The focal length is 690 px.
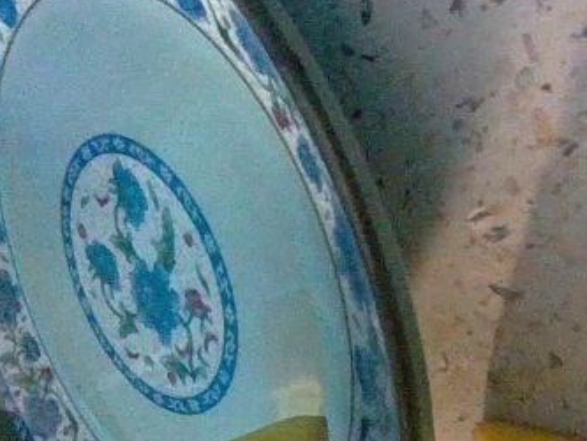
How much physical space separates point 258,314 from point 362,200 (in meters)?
0.047

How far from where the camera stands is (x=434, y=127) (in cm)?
8.1

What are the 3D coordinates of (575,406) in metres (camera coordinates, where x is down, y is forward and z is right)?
(0.022, 0.078, 0.033)

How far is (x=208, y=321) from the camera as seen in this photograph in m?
0.121

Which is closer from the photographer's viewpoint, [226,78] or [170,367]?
[226,78]

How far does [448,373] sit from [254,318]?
34mm

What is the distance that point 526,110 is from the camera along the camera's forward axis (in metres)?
0.072

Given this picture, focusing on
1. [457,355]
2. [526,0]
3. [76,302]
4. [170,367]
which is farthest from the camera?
[76,302]

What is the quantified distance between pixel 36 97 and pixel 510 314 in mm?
103

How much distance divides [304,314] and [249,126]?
0.028 m

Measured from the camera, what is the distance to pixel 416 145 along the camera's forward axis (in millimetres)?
84

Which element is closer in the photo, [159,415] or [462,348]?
[462,348]

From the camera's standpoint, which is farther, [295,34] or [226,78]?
[226,78]

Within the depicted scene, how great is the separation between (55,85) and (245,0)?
0.242ft

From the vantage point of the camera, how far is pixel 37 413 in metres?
0.174

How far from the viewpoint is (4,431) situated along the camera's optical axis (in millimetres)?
176

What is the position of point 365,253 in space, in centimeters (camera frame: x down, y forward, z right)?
(0.3, 6.8, 0.7)

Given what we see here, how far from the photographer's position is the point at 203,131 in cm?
10.6

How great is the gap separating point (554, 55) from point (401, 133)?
0.023 metres

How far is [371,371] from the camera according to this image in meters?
0.089

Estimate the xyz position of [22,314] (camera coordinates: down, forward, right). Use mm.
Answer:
(22, 174, -63)

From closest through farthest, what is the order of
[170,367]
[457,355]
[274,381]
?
[457,355] < [274,381] < [170,367]

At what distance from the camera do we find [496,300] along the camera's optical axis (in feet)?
0.269
